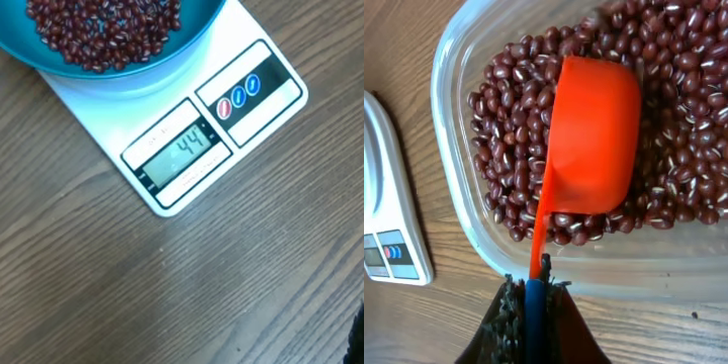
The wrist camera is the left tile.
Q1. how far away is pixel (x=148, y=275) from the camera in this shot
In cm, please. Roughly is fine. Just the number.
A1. 33

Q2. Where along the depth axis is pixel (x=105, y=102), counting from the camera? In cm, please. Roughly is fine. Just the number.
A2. 31

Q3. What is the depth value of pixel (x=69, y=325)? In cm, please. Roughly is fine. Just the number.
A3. 32

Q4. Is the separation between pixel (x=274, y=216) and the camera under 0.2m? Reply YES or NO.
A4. NO.

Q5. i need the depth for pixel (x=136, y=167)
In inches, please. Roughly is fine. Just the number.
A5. 12

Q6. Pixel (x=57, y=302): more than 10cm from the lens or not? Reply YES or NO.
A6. YES.

